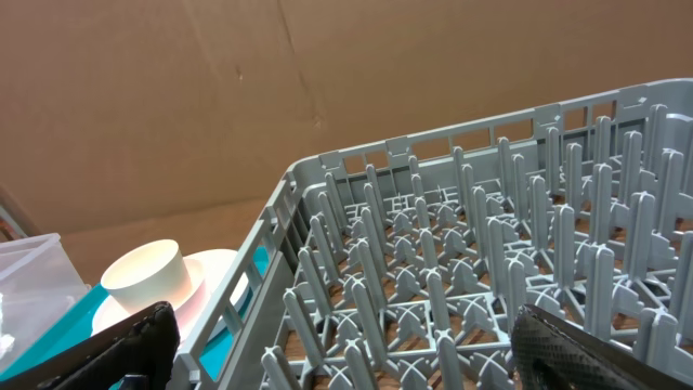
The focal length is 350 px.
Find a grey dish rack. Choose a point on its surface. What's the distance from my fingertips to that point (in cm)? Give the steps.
Where the fingertips would meet: pixel (342, 322), depth ~ 9.5 cm
Grey dish rack: pixel (566, 258), depth ~ 29.1 cm
Ahead = object depth - fingertip depth = 29.1 - 9.5 = 19.6 cm
Right of the fingertips ~ 18.7 cm
Down from the fingertips ~ 1.9 cm
Distance = sqrt(ahead**2 + right**2 + down**2) = sqrt(19.6**2 + 18.7**2 + 1.9**2) = 27.2 cm
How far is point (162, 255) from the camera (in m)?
0.359
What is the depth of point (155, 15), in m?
0.557
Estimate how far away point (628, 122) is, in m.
0.435
